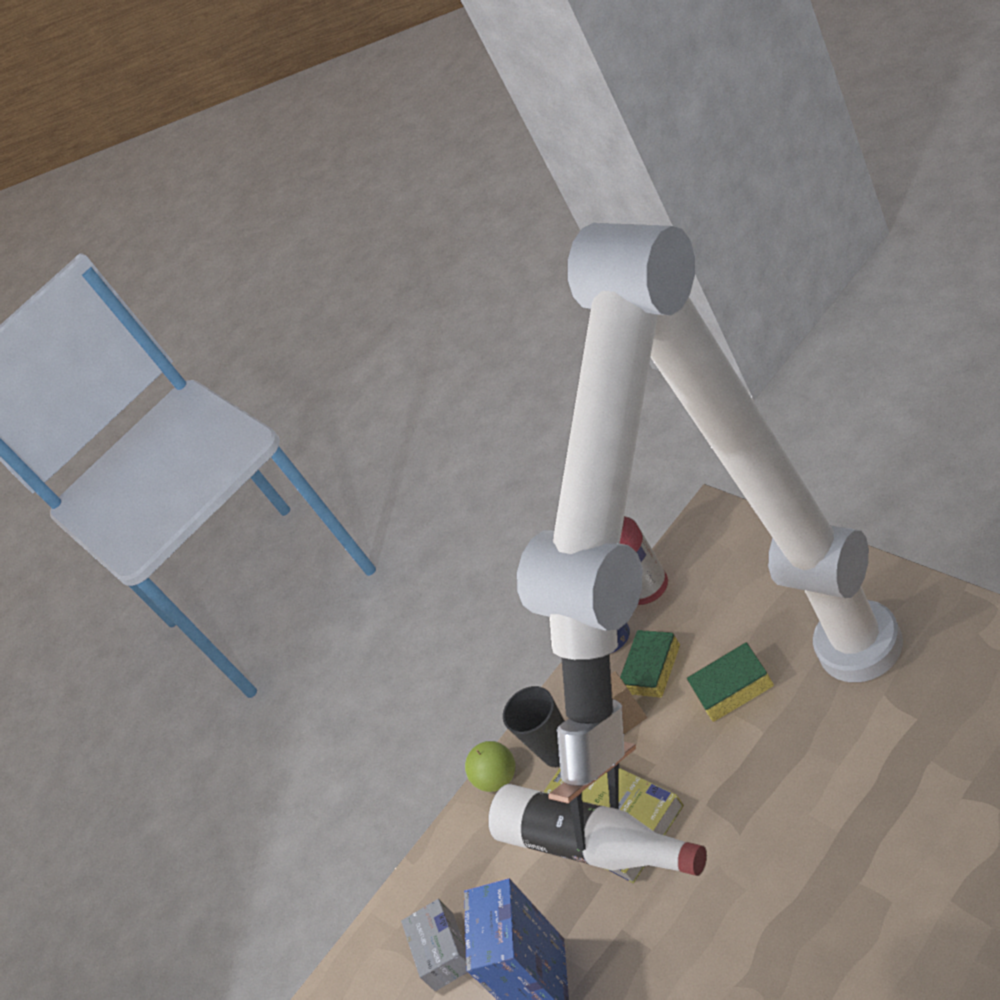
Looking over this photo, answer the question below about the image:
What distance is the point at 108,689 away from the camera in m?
3.624

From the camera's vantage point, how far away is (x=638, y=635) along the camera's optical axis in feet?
6.930

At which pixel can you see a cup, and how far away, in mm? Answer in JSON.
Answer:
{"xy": [535, 722], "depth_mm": 2072}

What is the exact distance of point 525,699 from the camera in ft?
6.716

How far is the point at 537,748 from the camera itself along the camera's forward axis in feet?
6.636

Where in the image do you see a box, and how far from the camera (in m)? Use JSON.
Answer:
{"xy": [513, 945], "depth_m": 1.728}

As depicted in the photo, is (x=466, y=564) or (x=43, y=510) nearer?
(x=466, y=564)

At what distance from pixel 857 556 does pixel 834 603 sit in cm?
7.1

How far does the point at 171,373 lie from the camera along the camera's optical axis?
11.212 feet

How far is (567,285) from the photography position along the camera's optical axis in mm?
3857

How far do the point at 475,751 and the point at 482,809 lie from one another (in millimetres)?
82

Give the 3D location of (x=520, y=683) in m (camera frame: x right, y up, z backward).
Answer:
(0.041, -0.369, -3.089)

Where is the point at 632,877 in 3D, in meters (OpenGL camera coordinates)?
(0.164, -0.467, -1.901)

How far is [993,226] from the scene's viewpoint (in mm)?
3340

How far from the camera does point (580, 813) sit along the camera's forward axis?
4.983 ft

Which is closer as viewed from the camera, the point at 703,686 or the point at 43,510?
the point at 703,686

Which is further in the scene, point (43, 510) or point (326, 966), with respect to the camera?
point (43, 510)

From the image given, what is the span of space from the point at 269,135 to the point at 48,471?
2084 mm

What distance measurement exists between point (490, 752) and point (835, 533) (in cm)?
55.9
